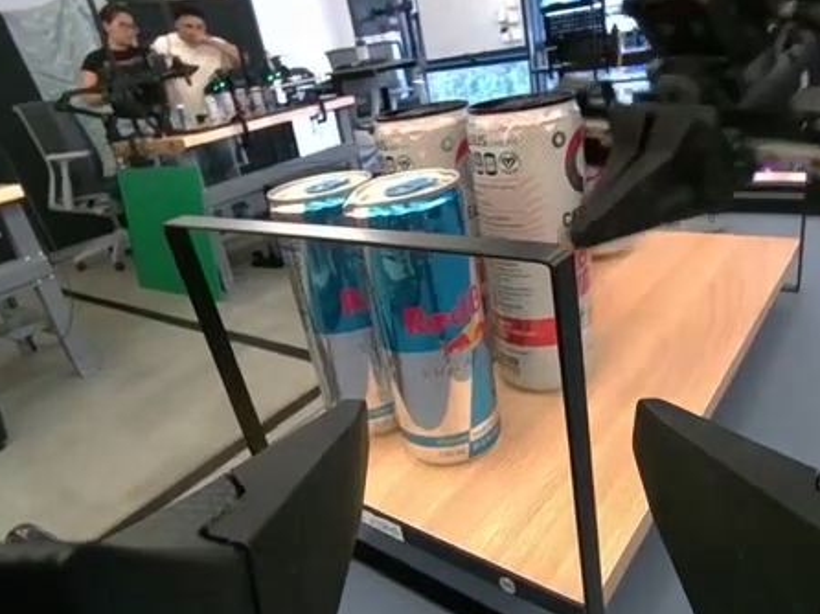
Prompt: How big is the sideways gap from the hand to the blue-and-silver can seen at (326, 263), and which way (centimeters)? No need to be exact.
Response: Something like 7 centimeters left.

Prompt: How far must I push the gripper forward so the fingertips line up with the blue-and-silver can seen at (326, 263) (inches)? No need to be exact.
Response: It's 7 inches.

